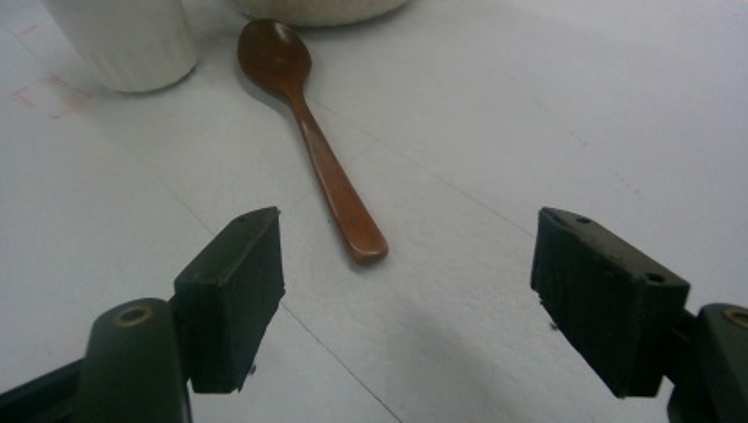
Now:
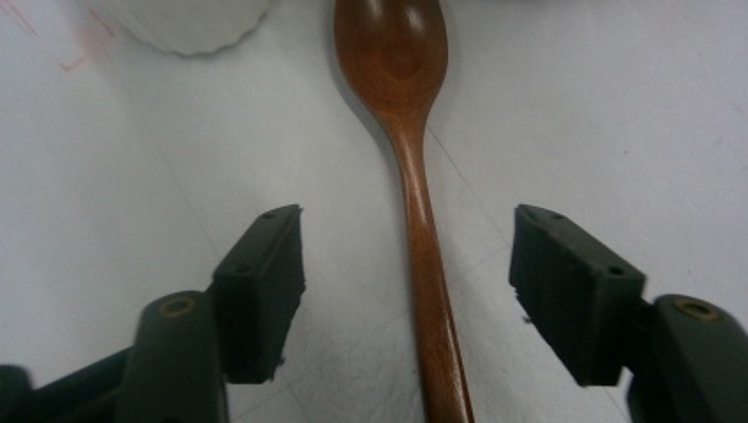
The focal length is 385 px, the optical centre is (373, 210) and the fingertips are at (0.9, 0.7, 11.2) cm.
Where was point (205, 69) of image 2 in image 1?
[157, 102]
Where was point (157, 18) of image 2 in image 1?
[124, 58]
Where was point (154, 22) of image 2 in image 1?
[122, 61]
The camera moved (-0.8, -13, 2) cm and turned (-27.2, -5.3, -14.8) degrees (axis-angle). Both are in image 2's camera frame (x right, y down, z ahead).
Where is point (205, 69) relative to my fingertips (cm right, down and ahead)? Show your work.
In image 1: (157, 102)
Lens distortion: small
Corrected for the turn = (157, 102) rotated by (27.2, 5.3, 14.8) degrees = (208, -204)
Parallax in y = -204 - 69 = -273 px
Pixels from centre = -204 - 210 = -414 px
Depth = (focal length * move down - pixels from centre * move ahead) / parallax = (385 * (-13) - (-414) * 2) / (-273) = (-5005 - (-828)) / (-273) = -4177 / (-273) = 15.3 cm
Right of the camera = (x - centre x) * depth / focal length = (205 - 373) * 15.3 / 385 = -6.7 cm
Down from the camera = (y - centre y) * depth / focal length = (69 - 210) * 15.3 / 385 = -5.6 cm
From the fingertips = (right, down, depth) - fingertips = (-6.7, -5.6, 15.3) - (0.9, 0.7, 11.2) = (-7.6, -6.3, 4.1) cm
If I closed now, would that point be between the fingertips? no
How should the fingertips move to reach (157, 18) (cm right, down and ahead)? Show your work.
In image 1: (124, 58)
Lens distortion: small
Corrected for the turn = (124, 58) rotated by (27.2, 5.3, 14.8) degrees = (167, -297)
Parallax in y = -297 - 18 = -315 px
Pixels from centre = -297 - 210 = -507 px
Depth = (focal length * move down - pixels from centre * move ahead) / parallax = (385 * (-13) - (-507) * 2) / (-315) = (-5005 - (-1014)) / (-315) = -3991 / (-315) = 12.7 cm
Right of the camera = (x - centre x) * depth / focal length = (157 - 373) * 12.7 / 385 = -7.1 cm
Down from the camera = (y - centre y) * depth / focal length = (18 - 210) * 12.7 / 385 = -6.3 cm
From the fingertips = (right, down, depth) - fingertips = (-7.1, -6.3, 12.7) - (0.9, 0.7, 11.2) = (-8.0, -7.0, 1.5) cm
If I closed now, would that point be between the fingertips? no
